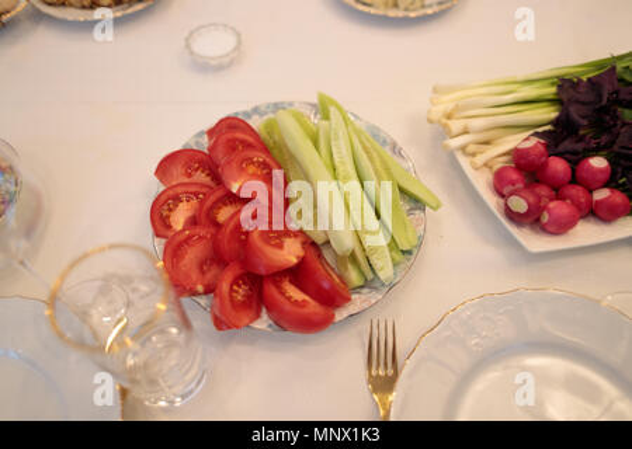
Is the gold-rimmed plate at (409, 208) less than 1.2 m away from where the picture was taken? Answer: yes
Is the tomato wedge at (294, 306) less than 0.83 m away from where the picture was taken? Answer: yes
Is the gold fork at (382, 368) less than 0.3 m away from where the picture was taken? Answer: no
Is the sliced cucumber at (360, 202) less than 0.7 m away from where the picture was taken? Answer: yes
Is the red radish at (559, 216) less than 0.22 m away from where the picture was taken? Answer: no
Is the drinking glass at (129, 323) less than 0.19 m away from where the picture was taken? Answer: no
